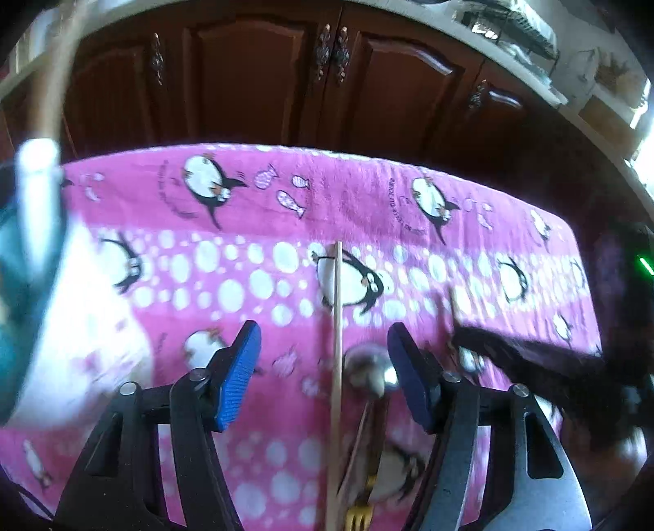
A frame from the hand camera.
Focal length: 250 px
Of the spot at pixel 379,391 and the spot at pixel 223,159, the spot at pixel 223,159 is higher.
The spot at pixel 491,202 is 43 mm above the work surface.
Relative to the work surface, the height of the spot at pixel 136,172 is 44 mm.
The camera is 162 mm above the work surface.
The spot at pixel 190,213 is 20 mm above the work surface.
